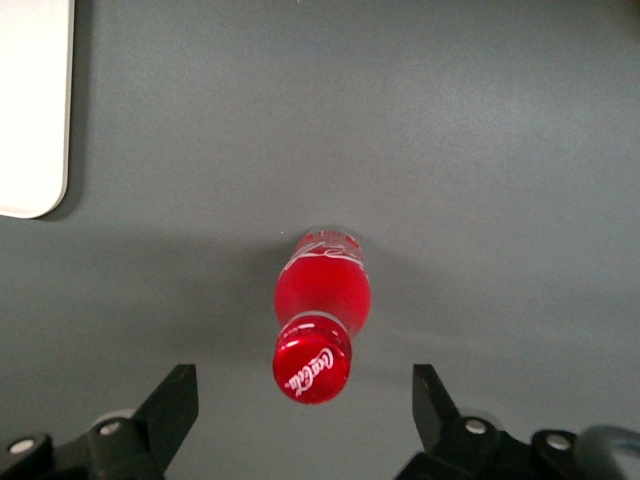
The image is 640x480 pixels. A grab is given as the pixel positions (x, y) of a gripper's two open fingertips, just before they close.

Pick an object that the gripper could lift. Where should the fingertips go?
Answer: [[256, 327], [375, 336]]

